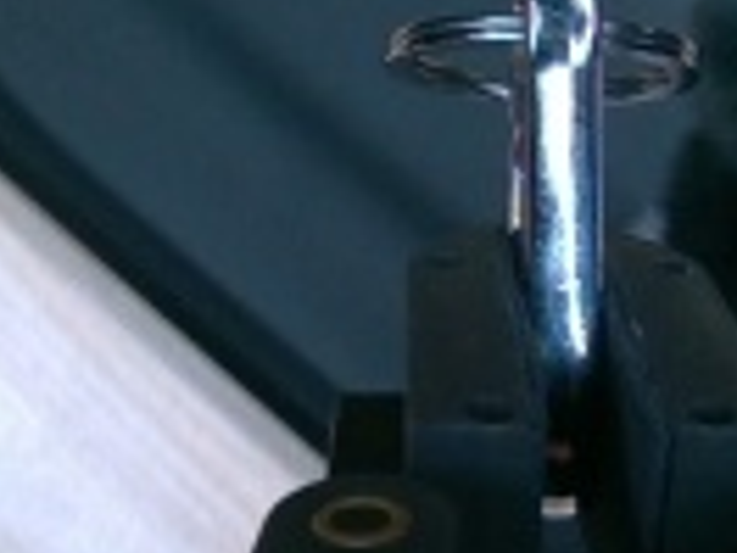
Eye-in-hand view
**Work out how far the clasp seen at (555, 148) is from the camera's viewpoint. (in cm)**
9.4cm.

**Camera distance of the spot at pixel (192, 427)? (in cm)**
29.9cm.

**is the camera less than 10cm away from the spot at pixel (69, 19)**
No.

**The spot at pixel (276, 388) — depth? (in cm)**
29.4cm.

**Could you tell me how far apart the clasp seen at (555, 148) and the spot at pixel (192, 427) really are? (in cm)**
21.9cm.

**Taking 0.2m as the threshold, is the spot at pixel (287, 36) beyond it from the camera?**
Yes.

